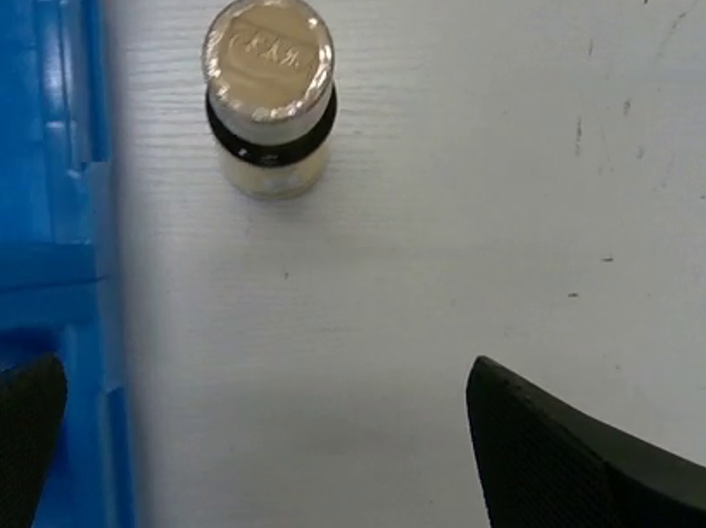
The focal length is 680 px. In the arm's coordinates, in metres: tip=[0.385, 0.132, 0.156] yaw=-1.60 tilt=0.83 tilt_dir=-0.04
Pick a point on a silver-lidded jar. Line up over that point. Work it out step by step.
Silver-lidded jar: at (266, 45)
Where the gripper would land: (275, 313)
Offset right in the picture: about 0.001 m
Offset up in the picture: about 0.069 m
Picture right, in the arm's axes = (cos(yaw), sin(yaw)) = (cos(-1.60), sin(-1.60)) = (-0.029, -1.000)
Picture up, in the arm's axes = (-sin(yaw), cos(yaw)) = (1.000, -0.029)
Move = offset right * picture right + offset up * picture up = 0.001 * (-0.029, -1.000) + 0.069 * (1.000, -0.029) = (0.069, -0.003) m
Target = tip + move = (0.385, 0.132) + (0.069, -0.003) = (0.454, 0.129) m
Distance to move = sqrt(0.069^2 + (-0.003)^2) = 0.069 m
Lined up already (within 0.02 m)? 0.069 >= 0.02, so no
